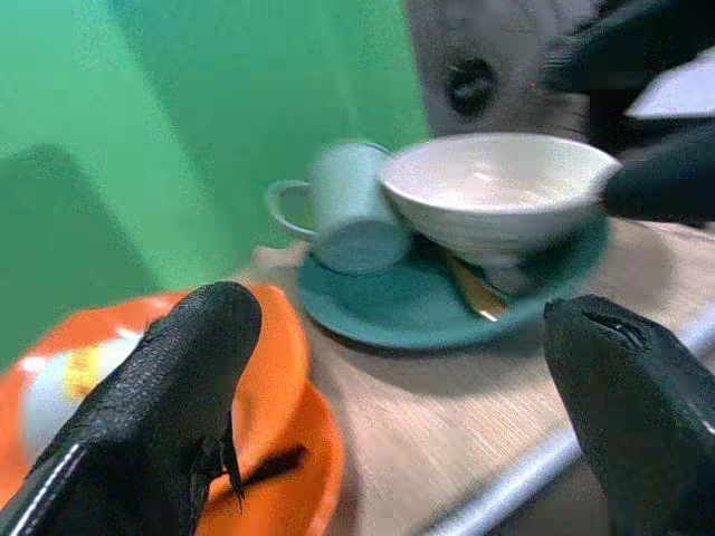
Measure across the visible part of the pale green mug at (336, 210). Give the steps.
Actual span ~ 9.3 cm
Edges: (320, 154), (354, 272)
Span in the image = sqrt((354 - 320)**2 + (272 - 154)**2) = 123 px
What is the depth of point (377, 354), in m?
0.293
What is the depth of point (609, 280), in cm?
28.7
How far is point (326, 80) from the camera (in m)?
0.401
